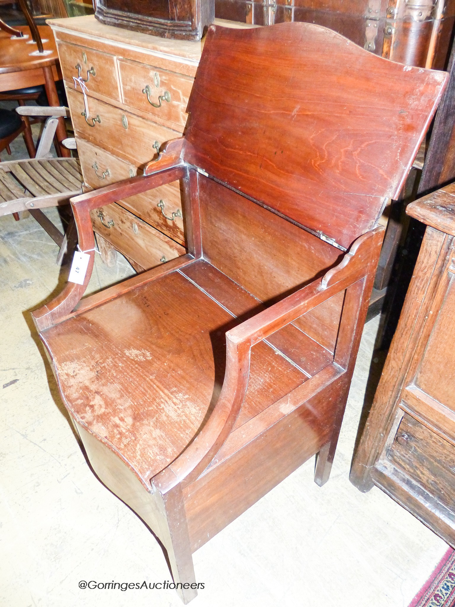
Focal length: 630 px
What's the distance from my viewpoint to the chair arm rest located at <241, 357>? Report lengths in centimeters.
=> Roughly 103.8 centimeters.
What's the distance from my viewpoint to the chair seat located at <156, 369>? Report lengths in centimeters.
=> Roughly 131.0 centimeters.
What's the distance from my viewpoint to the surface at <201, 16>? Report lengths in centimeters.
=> Roughly 154.5 centimeters.
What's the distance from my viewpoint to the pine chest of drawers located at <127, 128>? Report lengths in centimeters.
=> Roughly 180.5 centimeters.
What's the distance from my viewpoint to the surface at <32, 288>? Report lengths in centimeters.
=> Roughly 233.5 centimeters.
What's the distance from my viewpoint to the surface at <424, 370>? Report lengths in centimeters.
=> Roughly 126.1 centimeters.
